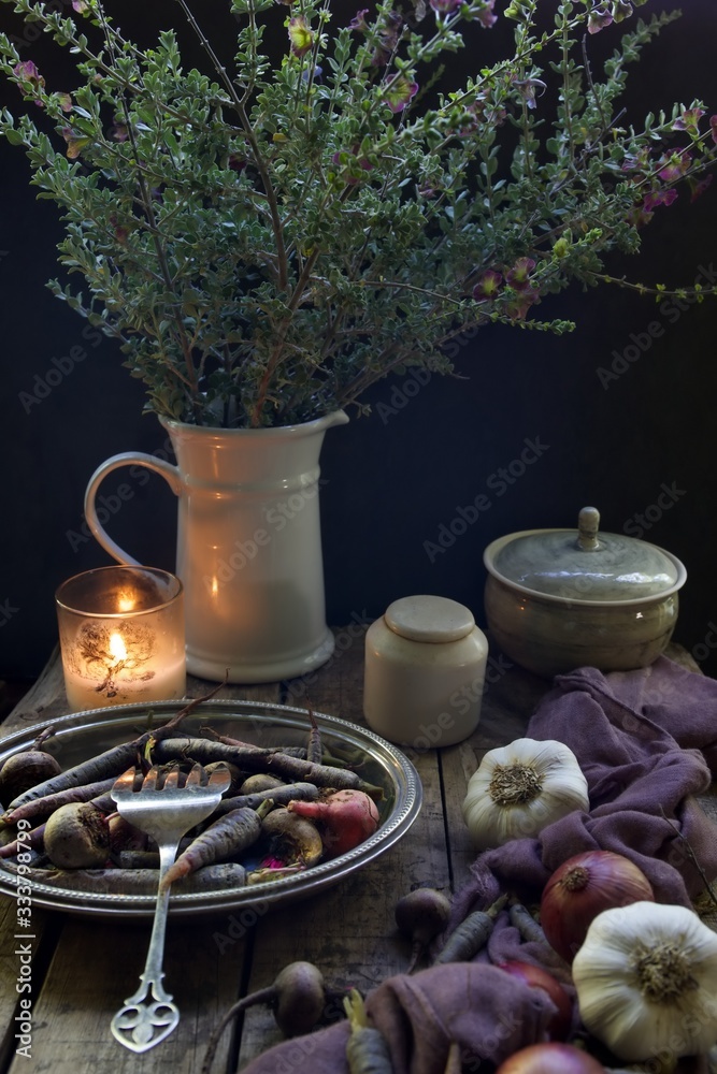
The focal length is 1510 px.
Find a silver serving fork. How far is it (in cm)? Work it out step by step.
Location: (167, 833)
Opposite edges: (141, 1050), (175, 769)
Span in pixels = sqrt((175 - 141)^2 + (1050 - 769)^2) = 283 px
Physical span ≈ 18.3 cm
Depth = focal length * physical span / span in pixels = 1510 * 18.3 / 283 = 97.6 cm
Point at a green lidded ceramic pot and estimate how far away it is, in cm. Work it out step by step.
Location: (581, 597)
Opposite edges: (486, 593), (677, 604)
Span in pixels = sqrt((677 - 486)^2 + (604 - 593)^2) = 191 px
Physical span ≈ 15.4 cm
Depth = focal length * physical span / span in pixels = 1510 * 15.4 / 191 = 121.7 cm
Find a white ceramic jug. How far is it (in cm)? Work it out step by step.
Location: (244, 546)
Opposite edges: (220, 430), (270, 681)
Span in pixels = sqrt((270 - 220)^2 + (681 - 430)^2) = 256 px
Physical span ≈ 20.6 cm
Depth = focal length * physical span / span in pixels = 1510 * 20.6 / 256 = 121.5 cm
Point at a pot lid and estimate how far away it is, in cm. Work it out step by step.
Location: (585, 563)
Opposite edges: (486, 554), (686, 574)
Span in pixels = sqrt((686 - 486)^2 + (574 - 554)^2) = 201 px
Physical span ≈ 16.3 cm
Depth = focal length * physical span / span in pixels = 1510 * 16.3 / 201 = 122.5 cm
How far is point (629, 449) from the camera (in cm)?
140.9
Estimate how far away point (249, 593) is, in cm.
121.2
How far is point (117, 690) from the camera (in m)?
1.148
